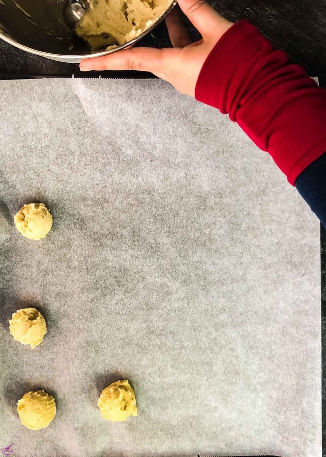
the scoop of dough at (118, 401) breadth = 36mm
